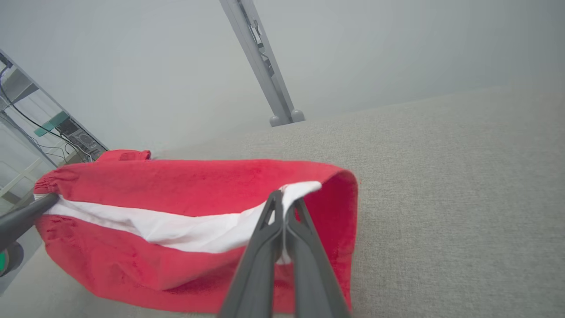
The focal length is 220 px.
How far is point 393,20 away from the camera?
0.452 metres

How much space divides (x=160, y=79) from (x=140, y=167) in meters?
0.644

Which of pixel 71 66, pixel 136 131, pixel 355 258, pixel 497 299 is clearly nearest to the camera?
pixel 497 299

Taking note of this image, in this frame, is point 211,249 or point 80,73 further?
point 80,73

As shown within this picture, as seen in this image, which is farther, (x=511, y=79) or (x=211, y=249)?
(x=511, y=79)

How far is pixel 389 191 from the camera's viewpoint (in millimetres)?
215

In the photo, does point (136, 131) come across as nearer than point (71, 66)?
No

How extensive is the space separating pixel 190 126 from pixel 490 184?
857 millimetres

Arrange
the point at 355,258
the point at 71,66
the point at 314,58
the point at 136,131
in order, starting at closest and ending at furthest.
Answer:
the point at 355,258
the point at 314,58
the point at 71,66
the point at 136,131

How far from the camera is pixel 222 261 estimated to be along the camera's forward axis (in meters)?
0.143

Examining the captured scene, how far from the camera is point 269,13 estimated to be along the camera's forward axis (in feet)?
1.668

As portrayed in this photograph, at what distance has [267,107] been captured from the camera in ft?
2.271

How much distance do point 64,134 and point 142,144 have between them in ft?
2.097

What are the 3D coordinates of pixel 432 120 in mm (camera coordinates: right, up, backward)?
(191, 47, -274)

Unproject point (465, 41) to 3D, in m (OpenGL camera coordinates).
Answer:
(0.382, 0.243, -0.439)

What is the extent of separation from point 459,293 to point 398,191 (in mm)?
93

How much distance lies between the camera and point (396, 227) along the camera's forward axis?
0.185 metres

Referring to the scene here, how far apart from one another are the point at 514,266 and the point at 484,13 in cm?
49.7

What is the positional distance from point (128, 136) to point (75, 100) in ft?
0.792

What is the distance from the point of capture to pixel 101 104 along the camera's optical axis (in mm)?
869

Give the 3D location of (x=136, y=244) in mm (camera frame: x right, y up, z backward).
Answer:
(-121, -73, -179)

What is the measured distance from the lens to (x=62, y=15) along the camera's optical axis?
0.611 meters

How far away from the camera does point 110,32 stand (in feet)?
2.045
